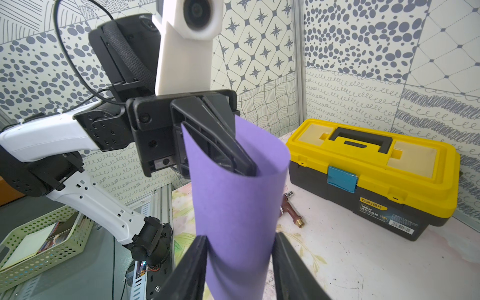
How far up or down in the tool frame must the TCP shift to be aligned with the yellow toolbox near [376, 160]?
Down by 112 mm.
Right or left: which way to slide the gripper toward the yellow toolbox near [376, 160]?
Right.
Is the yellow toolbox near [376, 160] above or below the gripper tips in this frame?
Above.
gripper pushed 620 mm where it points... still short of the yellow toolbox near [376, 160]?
No.
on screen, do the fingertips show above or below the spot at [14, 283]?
Above.
